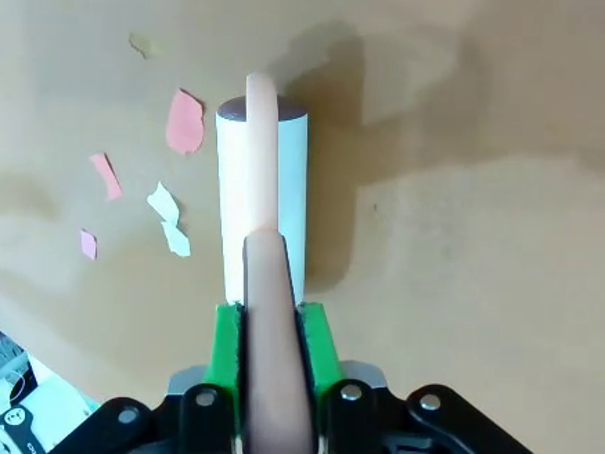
Query: Can you tell if the spot at (71, 22) is closer to the camera than the spot at (596, 310)?
Result: no
Query: Estimate the camera's range to the spot at (438, 108). I need it in cm.
Result: about 20.9cm
Query: distance camera the spot at (406, 202)
I need it in cm.
Result: about 23.4cm
Query: Camera distance of the spot at (332, 13) in cm?
Result: about 21.8cm
Query: Is it the spot at (359, 267) or the spot at (242, 229) that's farther from the camera?
Result: the spot at (359, 267)
